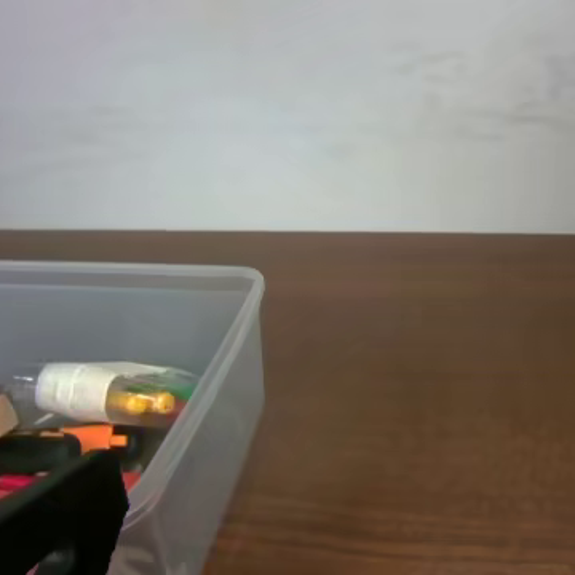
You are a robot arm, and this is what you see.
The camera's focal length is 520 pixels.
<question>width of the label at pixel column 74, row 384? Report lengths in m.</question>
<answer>0.029</answer>
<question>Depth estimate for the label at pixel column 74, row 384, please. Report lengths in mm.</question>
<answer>298</answer>
